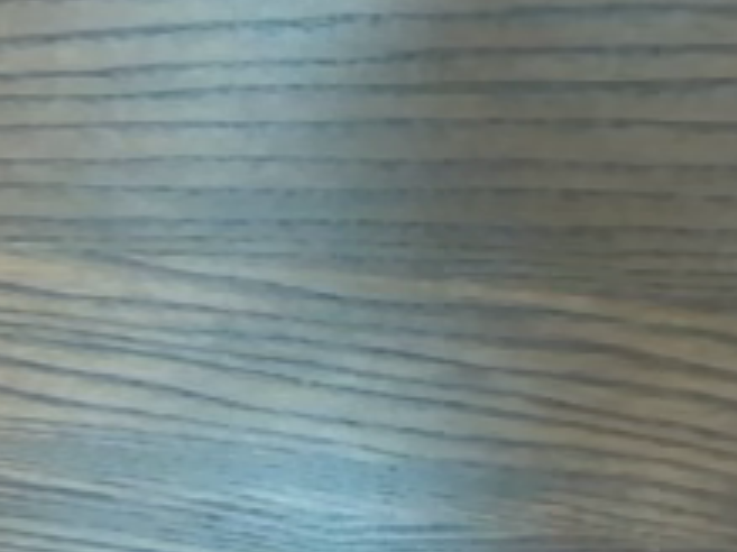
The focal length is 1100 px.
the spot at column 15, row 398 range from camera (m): 0.306
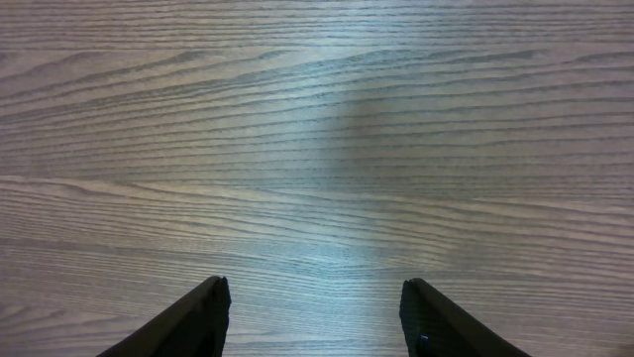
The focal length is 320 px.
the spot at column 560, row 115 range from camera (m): 0.246
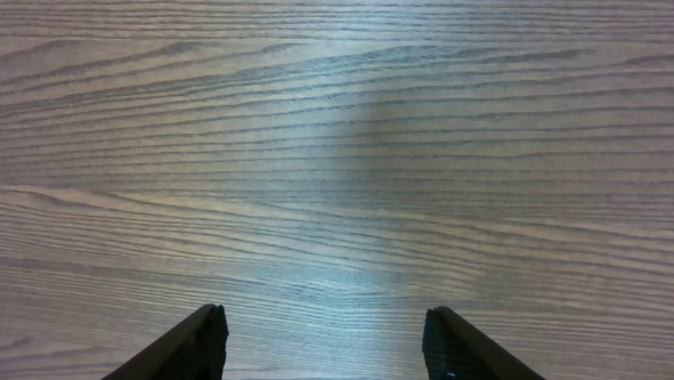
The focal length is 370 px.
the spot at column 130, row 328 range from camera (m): 0.345
